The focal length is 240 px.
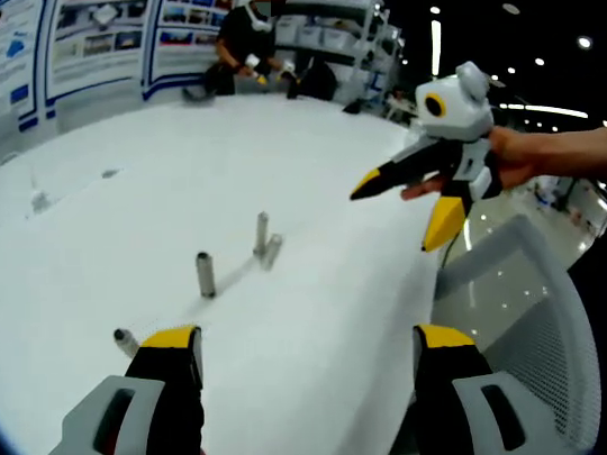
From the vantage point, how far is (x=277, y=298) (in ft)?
0.805

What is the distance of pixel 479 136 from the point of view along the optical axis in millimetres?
178

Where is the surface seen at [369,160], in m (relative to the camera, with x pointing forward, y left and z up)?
(0.666, -0.194, 0.198)

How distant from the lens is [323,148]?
661 millimetres

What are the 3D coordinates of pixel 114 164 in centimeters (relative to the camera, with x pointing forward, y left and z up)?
(38.9, 41.7, 13.3)

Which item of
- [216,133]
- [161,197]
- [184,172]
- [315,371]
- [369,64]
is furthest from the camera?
[369,64]

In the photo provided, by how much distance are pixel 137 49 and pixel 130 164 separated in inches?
74.47

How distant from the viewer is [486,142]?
0.571ft

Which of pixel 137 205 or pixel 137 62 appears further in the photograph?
pixel 137 62

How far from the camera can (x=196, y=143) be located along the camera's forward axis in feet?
1.760

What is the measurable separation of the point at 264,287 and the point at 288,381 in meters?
0.108

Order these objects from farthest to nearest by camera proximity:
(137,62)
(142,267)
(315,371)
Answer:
(137,62) > (142,267) > (315,371)

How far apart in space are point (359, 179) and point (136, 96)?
39.81 inches

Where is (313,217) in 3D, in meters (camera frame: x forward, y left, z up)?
(0.376, -0.015, 0.016)

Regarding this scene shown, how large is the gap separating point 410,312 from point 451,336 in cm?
19.4

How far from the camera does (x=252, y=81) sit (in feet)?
4.417

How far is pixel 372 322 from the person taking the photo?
240mm

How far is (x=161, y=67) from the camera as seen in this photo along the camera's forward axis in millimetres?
1538

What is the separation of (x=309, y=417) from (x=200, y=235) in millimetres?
247

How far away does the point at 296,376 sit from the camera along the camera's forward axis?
18.0cm

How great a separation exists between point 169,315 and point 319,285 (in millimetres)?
169

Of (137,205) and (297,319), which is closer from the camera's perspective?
(297,319)

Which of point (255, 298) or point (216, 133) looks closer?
point (255, 298)
